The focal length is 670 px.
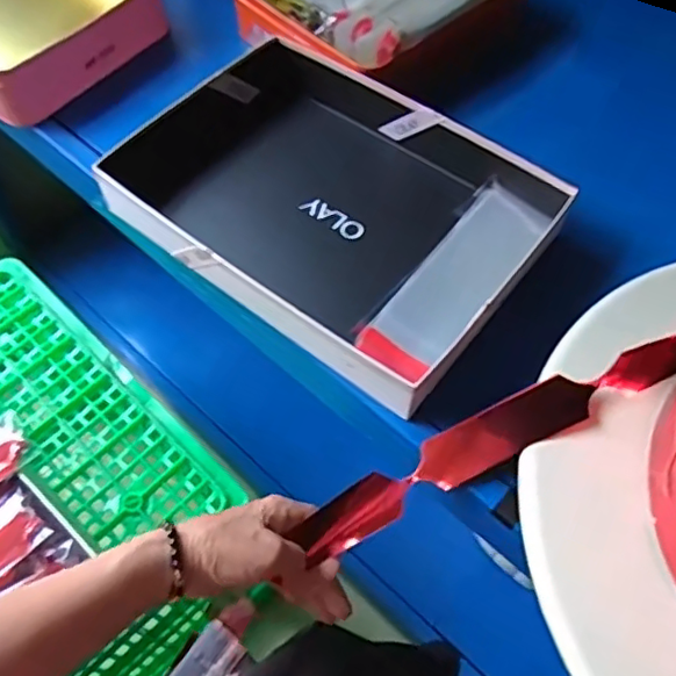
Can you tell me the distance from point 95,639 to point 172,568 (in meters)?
0.055

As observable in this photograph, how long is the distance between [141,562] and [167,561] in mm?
16

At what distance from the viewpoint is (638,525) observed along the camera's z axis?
1.325ft

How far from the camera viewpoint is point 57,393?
29.14 inches

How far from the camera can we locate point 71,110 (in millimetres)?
631

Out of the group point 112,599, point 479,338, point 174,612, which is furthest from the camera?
point 174,612

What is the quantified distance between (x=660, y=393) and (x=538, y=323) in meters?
0.099

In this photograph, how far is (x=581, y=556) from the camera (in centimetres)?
40.5

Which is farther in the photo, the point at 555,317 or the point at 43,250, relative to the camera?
the point at 43,250

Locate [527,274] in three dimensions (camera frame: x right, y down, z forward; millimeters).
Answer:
(150, -50, 525)

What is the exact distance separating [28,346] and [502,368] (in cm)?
55.2

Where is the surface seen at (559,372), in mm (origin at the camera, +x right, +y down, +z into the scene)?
(150, 23, 452)

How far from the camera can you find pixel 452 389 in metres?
0.472

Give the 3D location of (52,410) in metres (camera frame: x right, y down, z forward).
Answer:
(-0.313, 0.080, 0.732)

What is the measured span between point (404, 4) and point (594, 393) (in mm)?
389

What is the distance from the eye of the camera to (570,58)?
66.4 cm

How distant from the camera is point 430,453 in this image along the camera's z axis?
44.8 cm

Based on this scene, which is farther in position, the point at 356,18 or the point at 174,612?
the point at 174,612

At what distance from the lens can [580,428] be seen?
431 millimetres

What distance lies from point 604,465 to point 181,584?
272 millimetres

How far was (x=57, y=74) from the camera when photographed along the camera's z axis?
59.9 centimetres

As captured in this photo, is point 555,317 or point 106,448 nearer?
point 555,317

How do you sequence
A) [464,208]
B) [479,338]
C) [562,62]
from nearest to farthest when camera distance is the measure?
[479,338], [464,208], [562,62]
